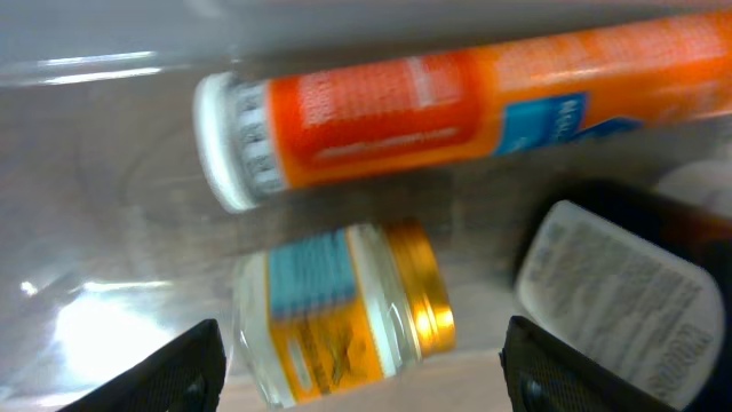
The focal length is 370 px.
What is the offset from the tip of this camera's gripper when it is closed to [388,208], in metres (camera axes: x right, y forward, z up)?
(0.008, 0.032, 0.033)

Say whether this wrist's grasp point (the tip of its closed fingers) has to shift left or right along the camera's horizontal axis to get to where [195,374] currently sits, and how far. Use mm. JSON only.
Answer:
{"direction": "left", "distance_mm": 36}

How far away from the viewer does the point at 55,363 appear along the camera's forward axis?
0.455 ft

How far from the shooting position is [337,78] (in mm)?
86

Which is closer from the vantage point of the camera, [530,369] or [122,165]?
[530,369]

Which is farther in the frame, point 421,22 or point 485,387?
point 485,387

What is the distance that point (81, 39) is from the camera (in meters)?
0.108

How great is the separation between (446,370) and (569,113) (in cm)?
10.7

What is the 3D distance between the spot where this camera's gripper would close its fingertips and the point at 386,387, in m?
0.066

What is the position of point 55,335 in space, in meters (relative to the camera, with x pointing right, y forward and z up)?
(-0.115, 0.135, -0.048)

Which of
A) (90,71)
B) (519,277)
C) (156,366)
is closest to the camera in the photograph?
(156,366)

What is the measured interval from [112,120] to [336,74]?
7.8cm

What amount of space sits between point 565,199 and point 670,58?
0.053m

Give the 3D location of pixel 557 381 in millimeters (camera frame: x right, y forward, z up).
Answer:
(36, 70, -33)

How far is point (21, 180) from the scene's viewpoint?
0.119 meters

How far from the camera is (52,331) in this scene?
135 mm

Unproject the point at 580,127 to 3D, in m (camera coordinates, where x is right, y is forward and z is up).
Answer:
(0.052, 0.091, 0.019)

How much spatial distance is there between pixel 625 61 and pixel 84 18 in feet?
0.479

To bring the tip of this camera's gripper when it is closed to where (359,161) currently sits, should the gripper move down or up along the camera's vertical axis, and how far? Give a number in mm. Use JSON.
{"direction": "up", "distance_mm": 44}

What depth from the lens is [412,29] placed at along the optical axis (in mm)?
112

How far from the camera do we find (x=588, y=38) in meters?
0.087

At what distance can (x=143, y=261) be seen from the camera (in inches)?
5.06

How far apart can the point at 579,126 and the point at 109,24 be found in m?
0.133

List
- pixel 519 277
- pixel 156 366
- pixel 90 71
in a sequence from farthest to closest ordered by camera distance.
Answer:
pixel 519 277, pixel 90 71, pixel 156 366

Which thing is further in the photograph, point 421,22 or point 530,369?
point 421,22

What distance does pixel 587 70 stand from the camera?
85 mm

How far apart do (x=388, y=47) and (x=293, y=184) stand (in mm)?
54
